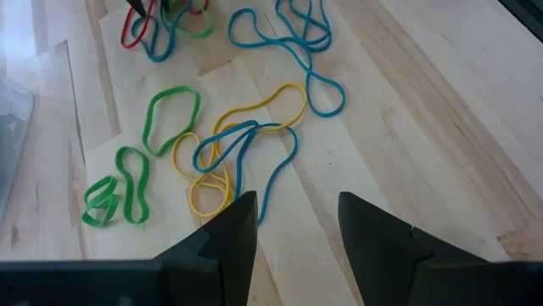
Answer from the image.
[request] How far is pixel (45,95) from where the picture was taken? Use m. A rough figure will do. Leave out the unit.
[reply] 0.29
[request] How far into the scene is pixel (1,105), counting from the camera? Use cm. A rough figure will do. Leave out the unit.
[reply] 31
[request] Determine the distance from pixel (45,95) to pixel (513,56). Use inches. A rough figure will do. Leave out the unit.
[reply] 17
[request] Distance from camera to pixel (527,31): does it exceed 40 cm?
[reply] no
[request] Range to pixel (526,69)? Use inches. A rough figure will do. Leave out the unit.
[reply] 7
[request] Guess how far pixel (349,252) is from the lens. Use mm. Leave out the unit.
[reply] 94
